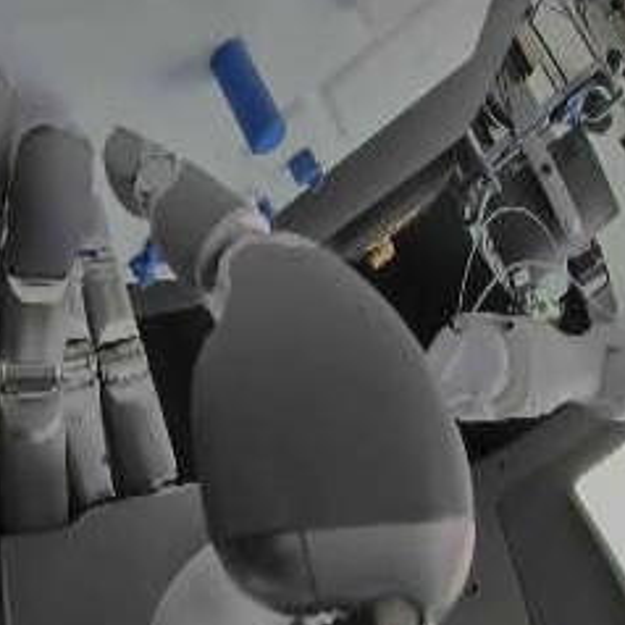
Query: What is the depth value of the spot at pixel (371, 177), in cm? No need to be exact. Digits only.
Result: 54
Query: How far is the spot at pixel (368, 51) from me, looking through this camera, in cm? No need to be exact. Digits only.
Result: 21
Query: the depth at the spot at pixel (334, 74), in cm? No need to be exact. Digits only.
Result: 21
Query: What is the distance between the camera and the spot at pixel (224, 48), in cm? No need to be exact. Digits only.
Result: 12
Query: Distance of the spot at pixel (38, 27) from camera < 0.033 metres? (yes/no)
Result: no
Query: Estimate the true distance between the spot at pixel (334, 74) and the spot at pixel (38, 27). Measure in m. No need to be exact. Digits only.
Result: 0.18
